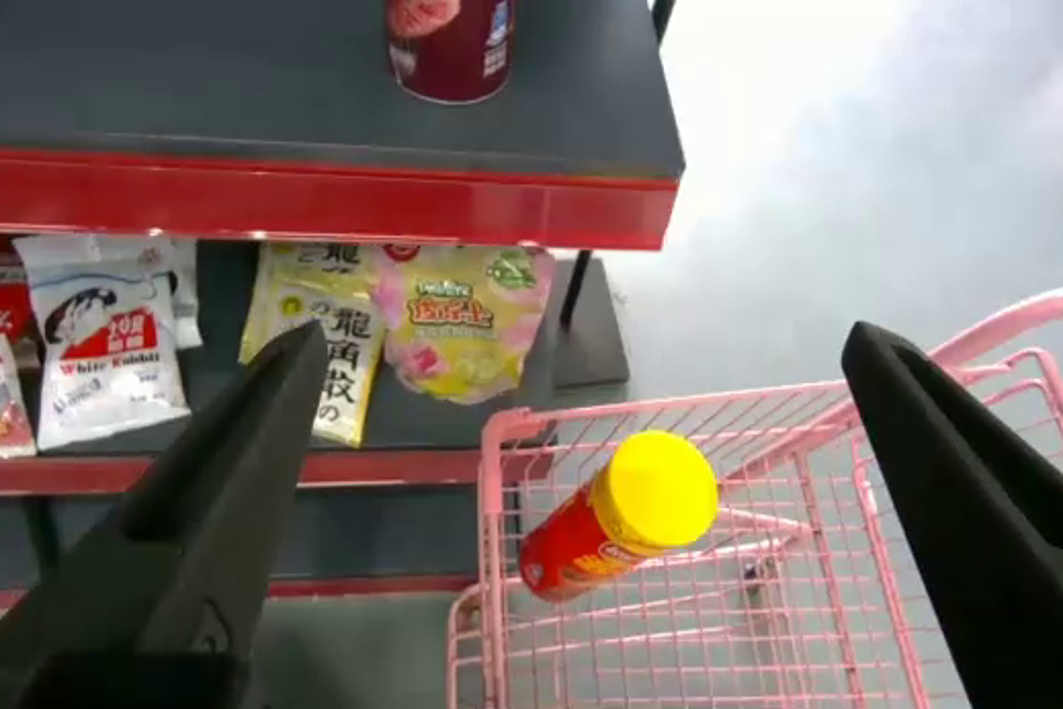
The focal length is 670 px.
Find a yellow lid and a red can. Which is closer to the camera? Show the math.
Yellow lid: at (662, 484), depth ≈ 37.8 cm
Red can: at (447, 33), depth ≈ 30.0 cm
Comparison: 30.0 < 37.8
Answer: red can
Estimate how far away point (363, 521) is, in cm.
100.1
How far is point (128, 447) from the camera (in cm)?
63.9
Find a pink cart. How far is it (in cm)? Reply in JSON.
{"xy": [762, 626], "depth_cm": 112.1}
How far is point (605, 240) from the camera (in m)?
0.349
